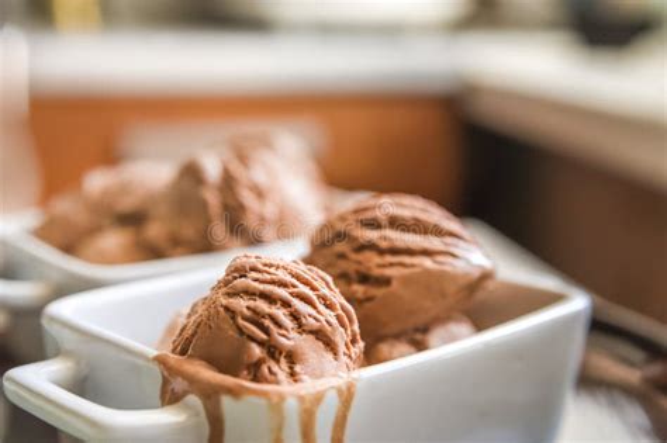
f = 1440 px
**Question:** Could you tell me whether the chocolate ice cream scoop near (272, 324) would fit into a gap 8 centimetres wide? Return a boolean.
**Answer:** True

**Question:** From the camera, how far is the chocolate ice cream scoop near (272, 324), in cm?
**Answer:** Roughly 39.7 centimetres

